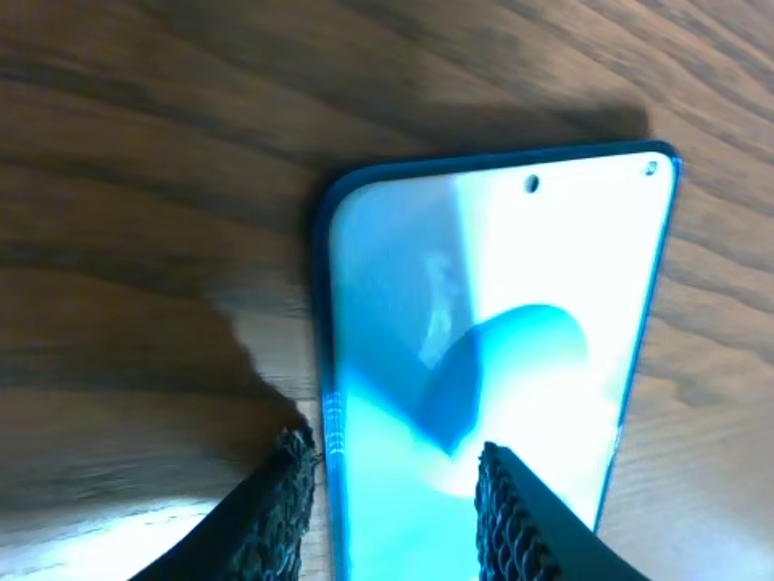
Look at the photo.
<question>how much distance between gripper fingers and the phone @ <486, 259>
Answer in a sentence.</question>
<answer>The phone @ <486, 259> is located 1.7 inches from the end effector's fingertips.</answer>
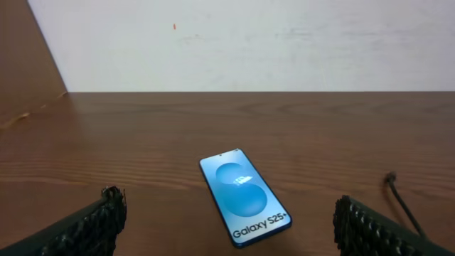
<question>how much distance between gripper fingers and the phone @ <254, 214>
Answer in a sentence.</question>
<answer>The phone @ <254, 214> is located 7.9 inches from the end effector's fingertips.</answer>
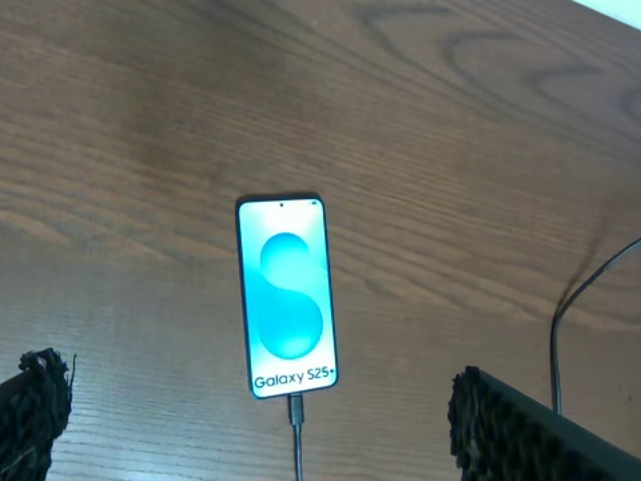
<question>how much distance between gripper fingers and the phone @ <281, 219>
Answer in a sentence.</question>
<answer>The phone @ <281, 219> is located 10.4 inches from the end effector's fingertips.</answer>
